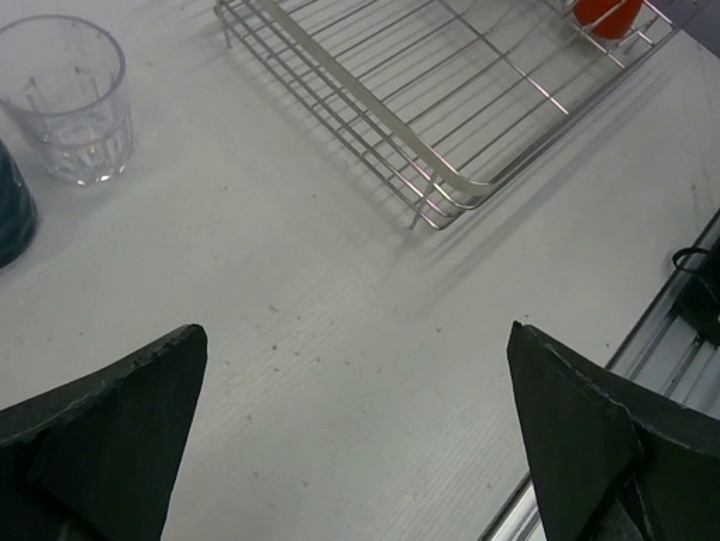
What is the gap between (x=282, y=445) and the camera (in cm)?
36.4

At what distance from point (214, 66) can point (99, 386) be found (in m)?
0.435

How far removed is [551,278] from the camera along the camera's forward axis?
45.8 cm

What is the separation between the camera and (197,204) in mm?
424

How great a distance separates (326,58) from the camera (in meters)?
0.370

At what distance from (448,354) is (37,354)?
0.918 ft

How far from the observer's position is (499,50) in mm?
556

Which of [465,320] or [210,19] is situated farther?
[210,19]

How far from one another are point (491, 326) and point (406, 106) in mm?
217

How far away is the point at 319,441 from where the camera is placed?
1.212 ft

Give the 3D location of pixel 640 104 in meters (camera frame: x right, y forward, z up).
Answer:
(0.299, 0.569, 0.176)

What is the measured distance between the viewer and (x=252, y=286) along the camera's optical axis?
1.330 feet

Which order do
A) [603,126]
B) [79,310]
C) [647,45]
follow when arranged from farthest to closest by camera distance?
[647,45] → [603,126] → [79,310]

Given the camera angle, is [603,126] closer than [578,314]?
No

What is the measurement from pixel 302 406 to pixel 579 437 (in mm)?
287

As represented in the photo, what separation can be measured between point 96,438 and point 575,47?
62.2 centimetres

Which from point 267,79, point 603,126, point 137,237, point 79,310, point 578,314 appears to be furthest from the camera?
point 603,126

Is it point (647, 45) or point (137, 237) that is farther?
point (647, 45)

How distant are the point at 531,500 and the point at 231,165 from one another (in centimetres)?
33.8

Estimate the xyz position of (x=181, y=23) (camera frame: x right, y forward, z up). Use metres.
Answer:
(-0.160, 0.494, 0.221)

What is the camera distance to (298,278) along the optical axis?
41.4 cm

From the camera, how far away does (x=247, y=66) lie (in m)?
0.488

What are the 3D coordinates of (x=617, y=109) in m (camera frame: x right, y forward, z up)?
(0.270, 0.560, 0.169)
